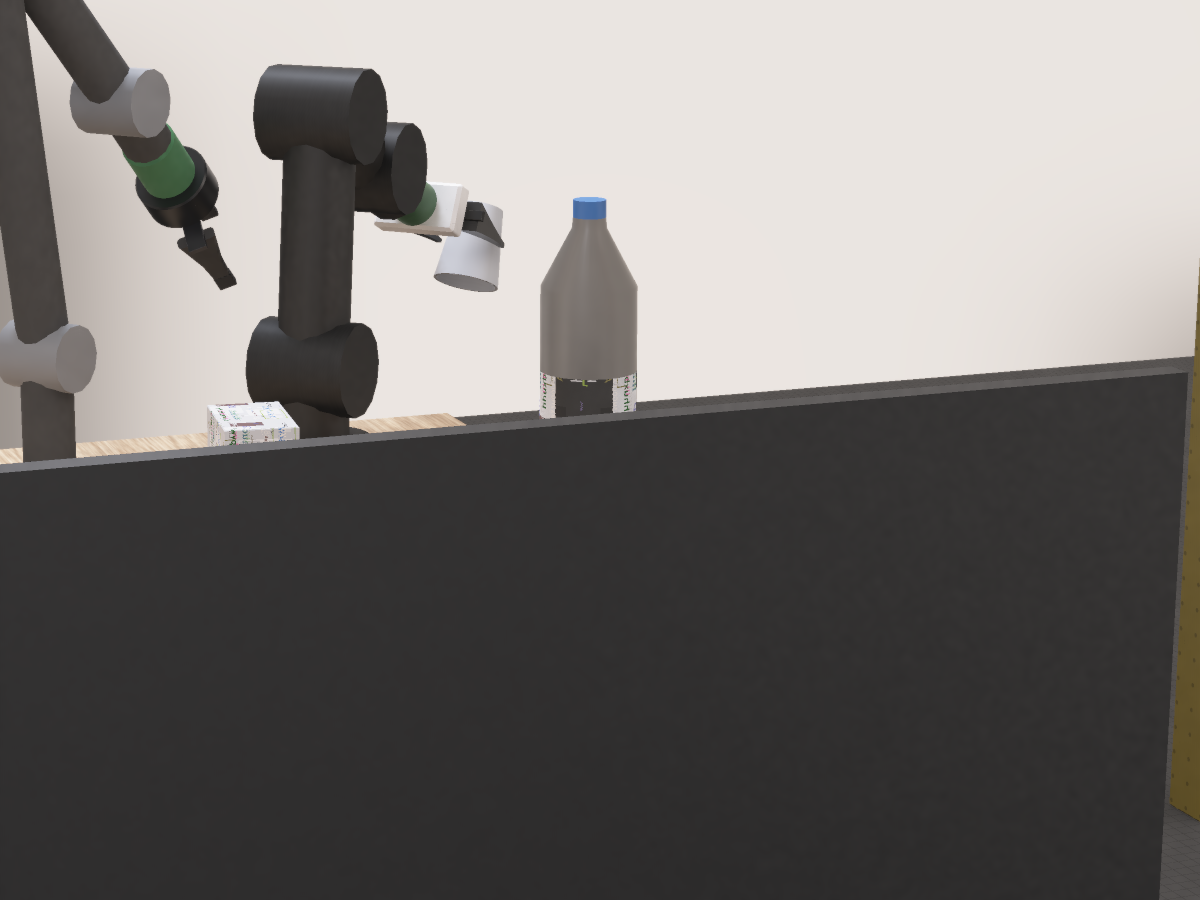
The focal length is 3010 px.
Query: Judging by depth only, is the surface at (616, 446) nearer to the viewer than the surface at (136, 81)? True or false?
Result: true
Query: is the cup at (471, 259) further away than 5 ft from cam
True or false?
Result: true
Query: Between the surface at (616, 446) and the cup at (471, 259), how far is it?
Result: Taking depth into account, the cup at (471, 259) and the surface at (616, 446) are 5.0 ft apart.
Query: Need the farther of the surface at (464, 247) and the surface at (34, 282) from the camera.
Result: Of the surface at (464, 247) and the surface at (34, 282), the one sitting further away is the surface at (464, 247).
